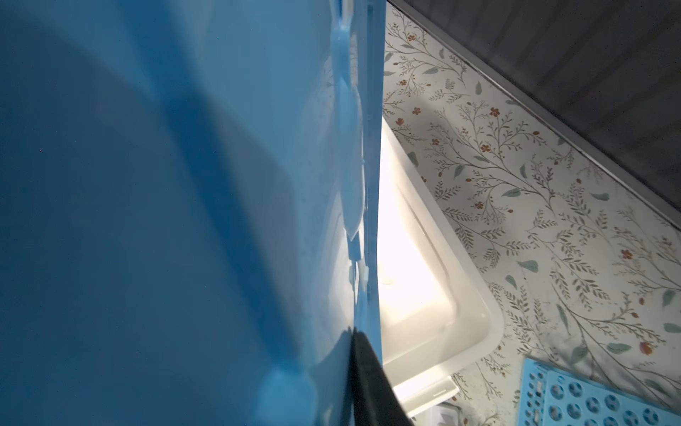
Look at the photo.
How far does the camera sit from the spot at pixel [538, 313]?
0.379 m.
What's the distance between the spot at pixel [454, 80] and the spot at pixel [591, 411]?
0.530 m.
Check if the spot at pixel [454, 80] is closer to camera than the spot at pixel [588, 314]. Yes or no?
No.
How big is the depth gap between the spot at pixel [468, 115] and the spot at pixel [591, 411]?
0.173 m.
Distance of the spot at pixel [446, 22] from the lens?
0.538 m.
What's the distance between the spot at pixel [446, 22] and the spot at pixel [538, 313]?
0.575 m.
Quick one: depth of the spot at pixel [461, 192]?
0.441 m.
